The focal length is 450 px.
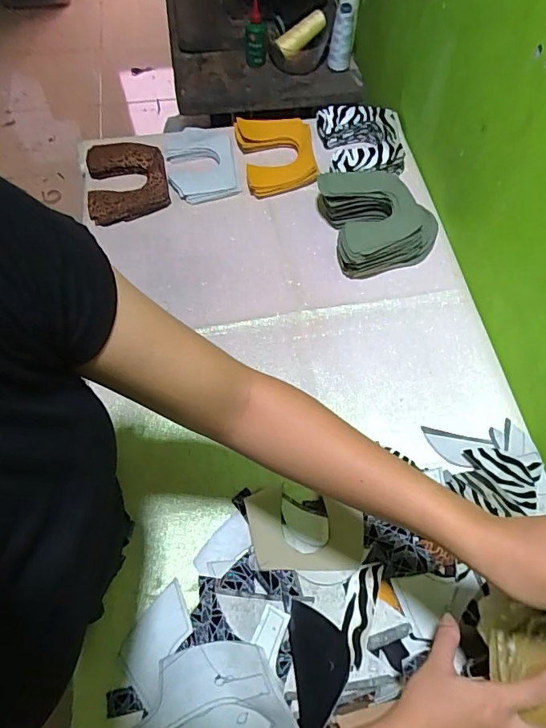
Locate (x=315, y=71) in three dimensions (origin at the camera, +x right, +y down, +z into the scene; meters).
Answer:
(0.091, -0.631, 0.982)

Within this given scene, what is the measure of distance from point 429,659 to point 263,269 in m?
0.56

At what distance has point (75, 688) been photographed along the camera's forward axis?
48.9cm

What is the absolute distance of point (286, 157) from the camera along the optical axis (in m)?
0.84

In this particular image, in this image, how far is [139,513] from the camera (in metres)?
0.57

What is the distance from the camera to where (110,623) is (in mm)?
519

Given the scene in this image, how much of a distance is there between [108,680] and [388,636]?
0.31 m

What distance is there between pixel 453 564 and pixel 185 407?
1.230 feet

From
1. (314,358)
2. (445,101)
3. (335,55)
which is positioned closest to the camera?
(314,358)

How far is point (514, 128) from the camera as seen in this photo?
0.58m

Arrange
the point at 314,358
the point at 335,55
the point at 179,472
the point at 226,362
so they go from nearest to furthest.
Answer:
the point at 226,362 < the point at 179,472 < the point at 314,358 < the point at 335,55

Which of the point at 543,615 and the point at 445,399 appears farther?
the point at 445,399

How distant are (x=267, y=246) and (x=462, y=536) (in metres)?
0.57

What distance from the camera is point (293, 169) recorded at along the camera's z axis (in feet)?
2.67

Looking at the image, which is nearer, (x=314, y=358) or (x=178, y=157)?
(x=314, y=358)

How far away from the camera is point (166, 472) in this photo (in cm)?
59.0

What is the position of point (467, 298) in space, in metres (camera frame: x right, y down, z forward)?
(0.308, -0.104, 0.720)

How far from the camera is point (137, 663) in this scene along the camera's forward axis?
49.7 centimetres

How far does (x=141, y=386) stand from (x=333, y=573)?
13.43 inches

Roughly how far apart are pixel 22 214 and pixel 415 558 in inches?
19.96

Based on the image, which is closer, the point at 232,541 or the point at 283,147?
the point at 232,541

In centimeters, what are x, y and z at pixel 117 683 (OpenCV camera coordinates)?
(-16.9, 34.7, 49.4)

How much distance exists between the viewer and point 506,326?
0.67 meters
